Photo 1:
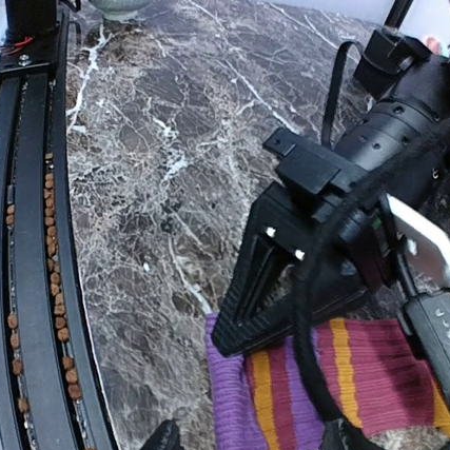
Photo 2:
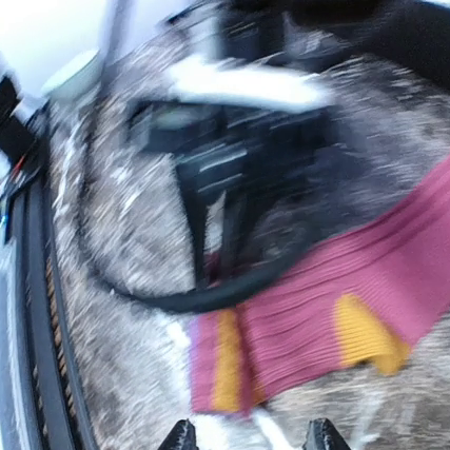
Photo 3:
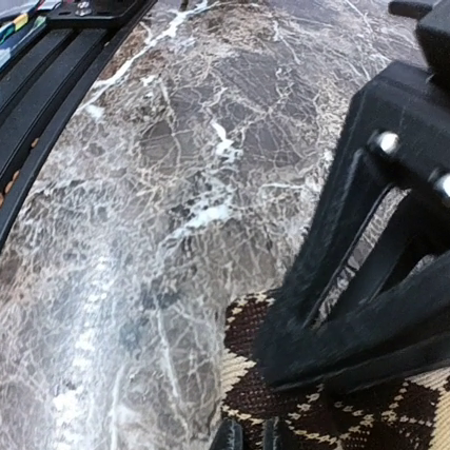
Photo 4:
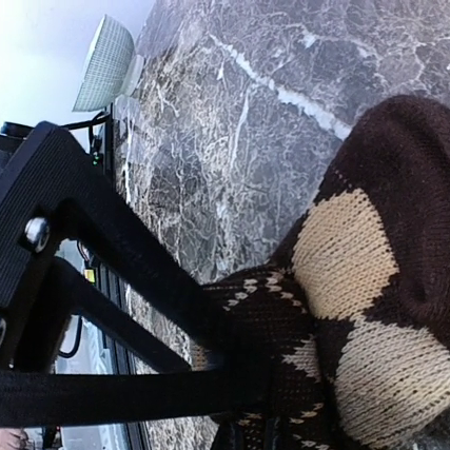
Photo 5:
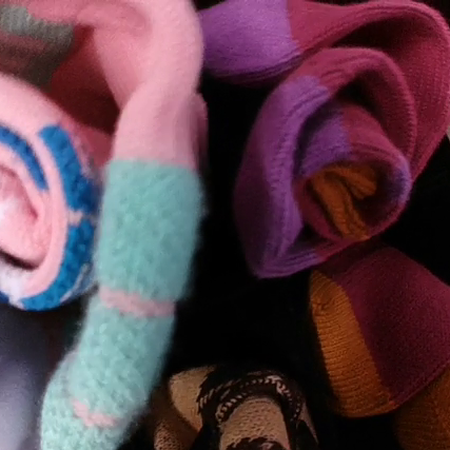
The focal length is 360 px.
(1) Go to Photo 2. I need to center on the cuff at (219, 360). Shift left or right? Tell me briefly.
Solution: Left, as far as I can tell.
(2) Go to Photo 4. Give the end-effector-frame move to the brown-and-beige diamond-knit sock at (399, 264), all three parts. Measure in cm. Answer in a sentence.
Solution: Shift 3.2cm to the right, 5.3cm up and 0.5cm forward.
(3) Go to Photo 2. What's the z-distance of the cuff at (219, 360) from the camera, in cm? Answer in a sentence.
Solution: It's 16.3cm away.
